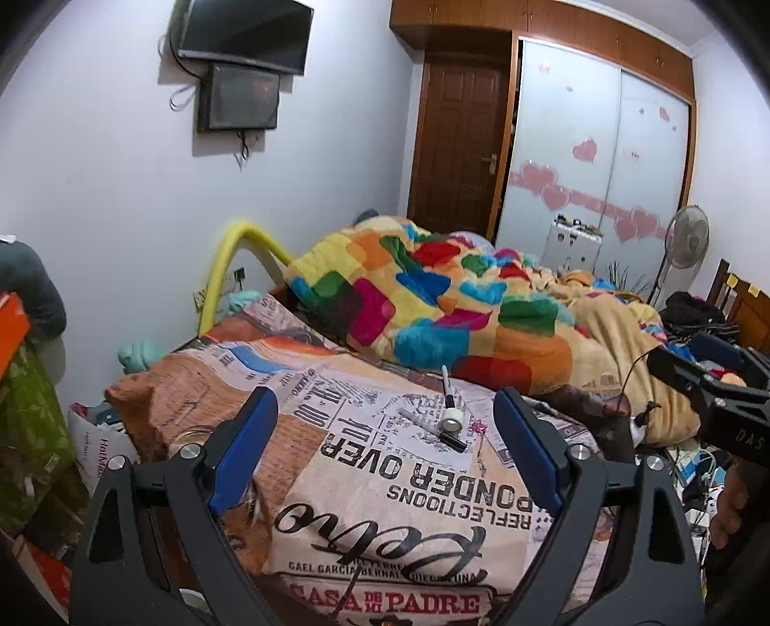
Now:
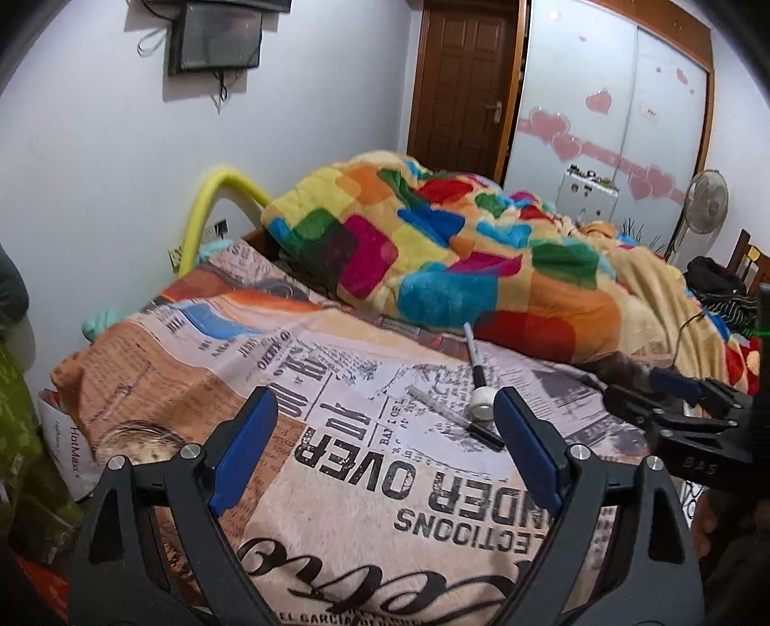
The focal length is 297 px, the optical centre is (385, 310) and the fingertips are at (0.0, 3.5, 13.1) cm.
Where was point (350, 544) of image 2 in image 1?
[357, 506]
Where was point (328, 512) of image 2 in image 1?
[343, 486]
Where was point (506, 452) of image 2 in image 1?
[468, 453]
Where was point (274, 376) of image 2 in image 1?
[304, 400]
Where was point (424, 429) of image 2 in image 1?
[409, 436]
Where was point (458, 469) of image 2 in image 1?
[432, 462]
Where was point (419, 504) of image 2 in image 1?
[404, 483]
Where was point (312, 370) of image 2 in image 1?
[331, 396]
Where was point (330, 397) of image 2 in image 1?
[345, 414]
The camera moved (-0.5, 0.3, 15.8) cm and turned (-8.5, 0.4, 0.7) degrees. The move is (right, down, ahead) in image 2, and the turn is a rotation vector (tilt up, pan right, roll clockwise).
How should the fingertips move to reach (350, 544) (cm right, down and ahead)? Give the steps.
In image 1: (357, 506)
Lens distortion: too large to triangulate
Estimated depth ≈ 19.2 cm
Right of the camera ≈ -3.0 cm
Down from the camera ≈ 19.9 cm
From the fingertips = (right, down, depth) − fingertips = (-3.0, 19.9, 19.2) − (0.0, 3.5, 13.1) = (-3.0, 16.4, 6.1) cm
Between the fingers? no
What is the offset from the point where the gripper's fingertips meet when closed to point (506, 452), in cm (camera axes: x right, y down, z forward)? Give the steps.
In image 1: (468, 453)
Lens distortion: noticeable, but triangulation still works here
Without the rotation = (468, 453) rotated by (8.5, -0.4, -0.7) degrees = (463, 401)
Disparity in y = 401 − 452 = -51 px
Pixels from centre = 401 − 310 = 91 px
Depth = (focal length × move down − pixels from centre × move ahead) ÷ disparity = (297 × 0.3 − 91 × 15.8) ÷ (-51) = (89.1 − 1437.8) ÷ (-51) = -1348.7 ÷ (-51) = 26.4 cm
Right of the camera ≈ 12.7 cm
Down from the camera ≈ 14.7 cm
From the fingertips = (right, down, depth) − fingertips = (12.7, 14.7, 26.4) − (0.0, 3.5, 13.1) = (12.7, 11.2, 13.3) cm
Between the fingers? no
